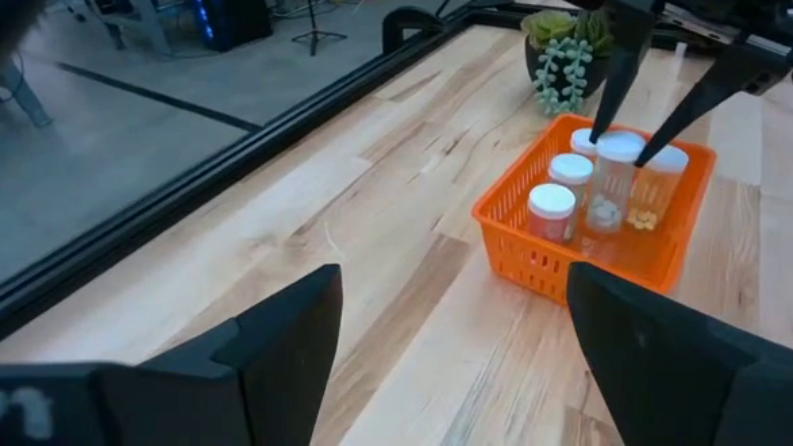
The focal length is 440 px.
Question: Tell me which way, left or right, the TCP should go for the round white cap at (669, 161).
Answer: Right

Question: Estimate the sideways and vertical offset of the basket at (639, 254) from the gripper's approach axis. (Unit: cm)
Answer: Right: 14.2 cm, down: 7.9 cm

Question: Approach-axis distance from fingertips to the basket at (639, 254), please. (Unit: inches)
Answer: About 7.0 in

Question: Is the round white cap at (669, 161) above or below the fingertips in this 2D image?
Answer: Above

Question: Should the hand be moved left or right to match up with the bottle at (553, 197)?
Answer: Right

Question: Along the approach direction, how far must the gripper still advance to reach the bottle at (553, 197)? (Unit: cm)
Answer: About 14.7 cm

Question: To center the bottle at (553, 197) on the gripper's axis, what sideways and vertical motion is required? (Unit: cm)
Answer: Right: 6.8 cm, down: 2.7 cm

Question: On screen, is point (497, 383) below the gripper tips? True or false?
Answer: True

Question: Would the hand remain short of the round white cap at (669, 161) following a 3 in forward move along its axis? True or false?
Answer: True

